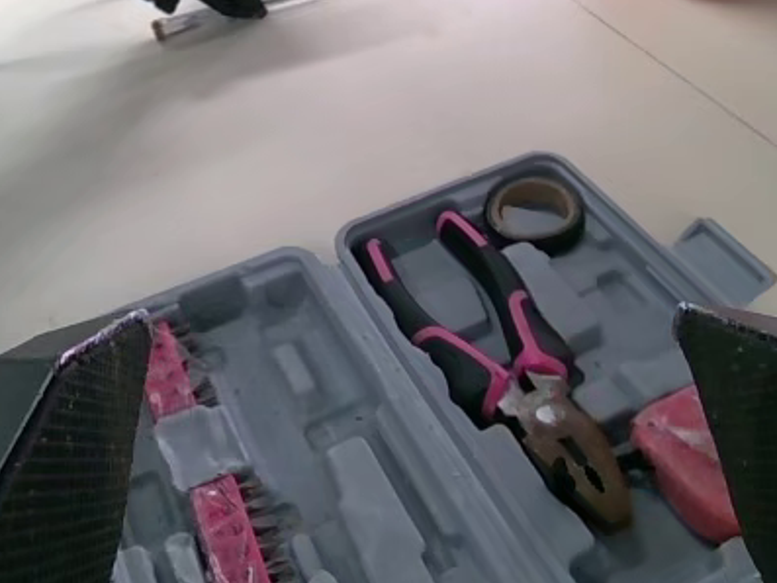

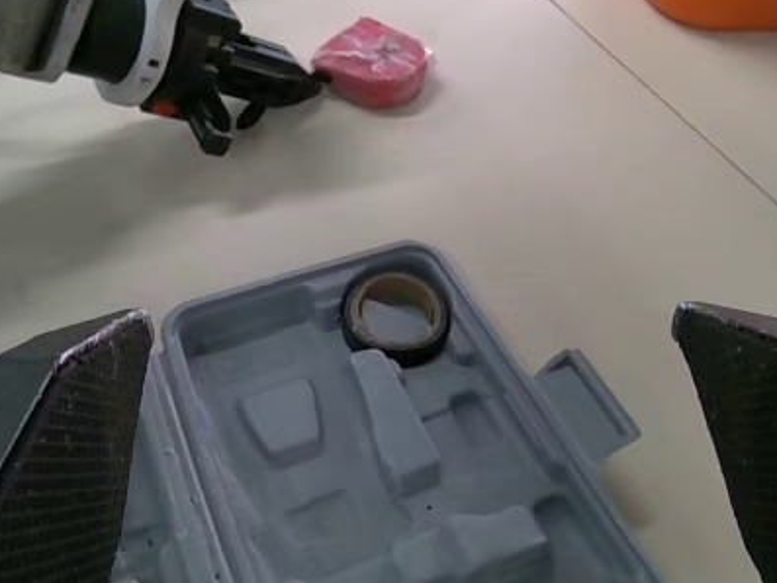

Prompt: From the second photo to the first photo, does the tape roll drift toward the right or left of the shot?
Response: right

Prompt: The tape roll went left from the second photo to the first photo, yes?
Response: no

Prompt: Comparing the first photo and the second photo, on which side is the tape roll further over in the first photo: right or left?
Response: right

